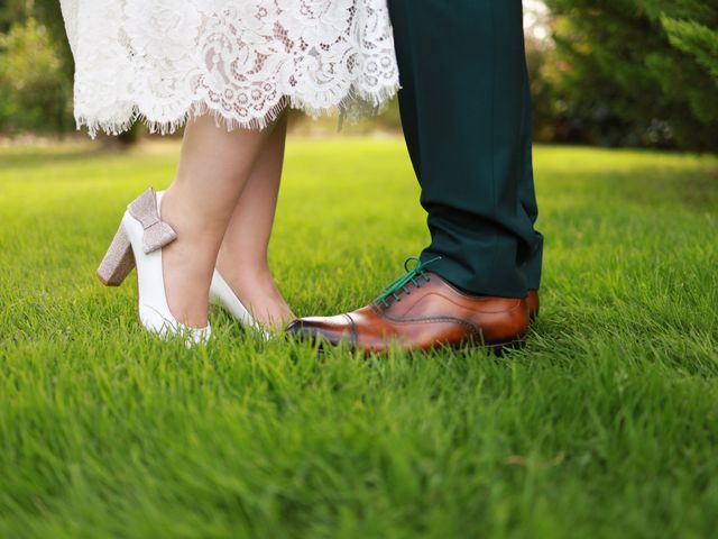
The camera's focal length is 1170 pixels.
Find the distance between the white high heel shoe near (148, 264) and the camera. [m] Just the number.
1.40

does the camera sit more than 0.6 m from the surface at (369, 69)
Yep

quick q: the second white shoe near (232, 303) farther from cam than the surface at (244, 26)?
Yep

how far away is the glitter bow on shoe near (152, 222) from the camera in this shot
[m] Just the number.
1.40

